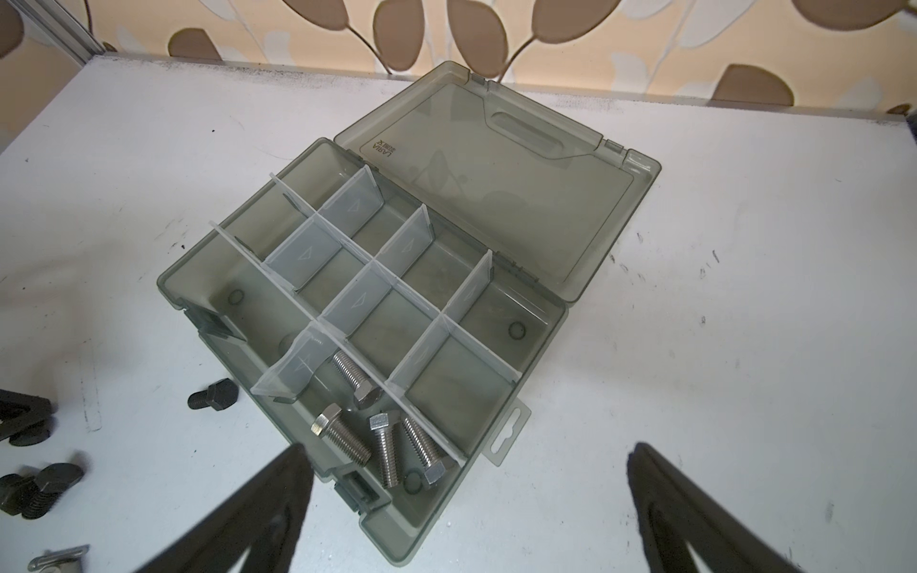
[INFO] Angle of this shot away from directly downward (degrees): 24
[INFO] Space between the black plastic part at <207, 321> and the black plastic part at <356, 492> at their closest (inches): 6
